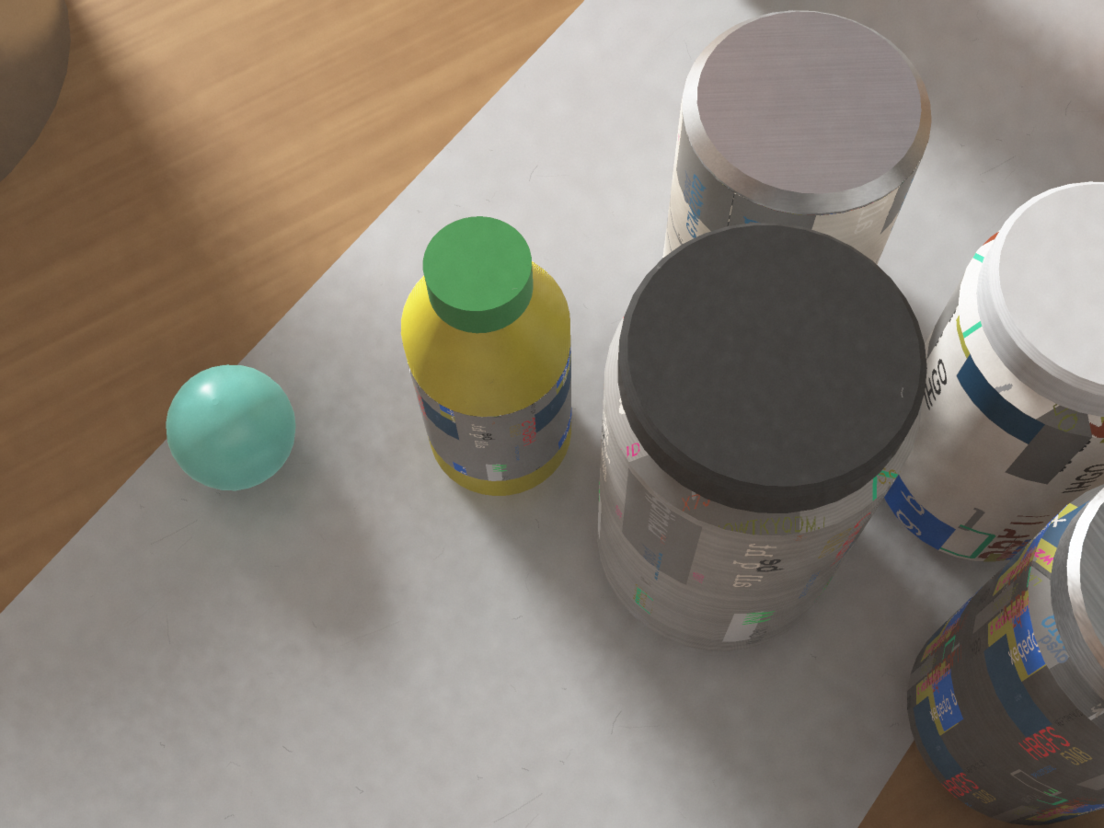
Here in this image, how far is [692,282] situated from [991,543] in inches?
6.37

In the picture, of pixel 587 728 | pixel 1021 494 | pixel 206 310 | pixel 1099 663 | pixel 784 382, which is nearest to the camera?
pixel 1099 663

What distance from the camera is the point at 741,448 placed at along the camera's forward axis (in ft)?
0.971

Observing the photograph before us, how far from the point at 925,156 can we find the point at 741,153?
0.161 meters

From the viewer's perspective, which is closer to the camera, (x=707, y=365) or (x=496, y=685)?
(x=707, y=365)

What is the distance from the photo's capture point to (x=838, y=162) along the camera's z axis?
369 mm

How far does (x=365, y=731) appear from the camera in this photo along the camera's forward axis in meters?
0.415

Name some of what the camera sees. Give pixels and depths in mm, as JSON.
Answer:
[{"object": "jar", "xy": [751, 429], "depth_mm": 298}, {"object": "can", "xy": [799, 131], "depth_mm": 374}]

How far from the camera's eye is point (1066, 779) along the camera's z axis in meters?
0.327

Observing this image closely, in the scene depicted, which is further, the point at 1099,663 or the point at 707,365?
the point at 707,365

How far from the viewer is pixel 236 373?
42.5 centimetres

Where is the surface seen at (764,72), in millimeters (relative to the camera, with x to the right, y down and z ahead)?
(64, -102, 382)

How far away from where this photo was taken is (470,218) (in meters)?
0.356

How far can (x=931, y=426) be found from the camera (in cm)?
38.0

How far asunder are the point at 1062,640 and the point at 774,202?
14.6 centimetres

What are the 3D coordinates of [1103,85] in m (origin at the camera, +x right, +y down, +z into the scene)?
(0.221, -0.132, 0.513)

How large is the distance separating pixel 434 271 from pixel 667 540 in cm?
9.6

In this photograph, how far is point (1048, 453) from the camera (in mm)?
344
